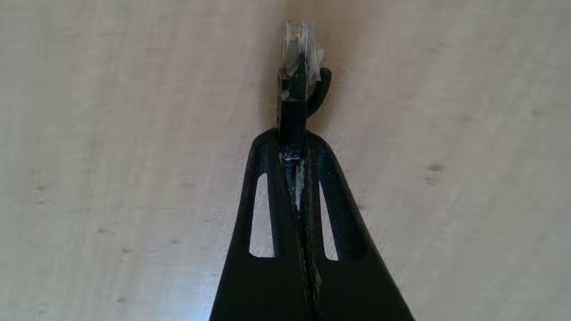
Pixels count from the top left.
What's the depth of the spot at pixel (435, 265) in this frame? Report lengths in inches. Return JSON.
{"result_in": 5.5}
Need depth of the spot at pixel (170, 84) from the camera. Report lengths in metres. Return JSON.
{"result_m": 0.107}
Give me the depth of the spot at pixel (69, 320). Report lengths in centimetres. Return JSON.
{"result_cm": 14.3}
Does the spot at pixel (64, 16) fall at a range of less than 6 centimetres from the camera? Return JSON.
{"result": false}
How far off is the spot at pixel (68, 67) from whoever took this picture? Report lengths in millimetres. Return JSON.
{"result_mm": 105}
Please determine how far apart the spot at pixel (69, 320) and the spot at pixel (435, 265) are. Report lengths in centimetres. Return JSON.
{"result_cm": 13.9}
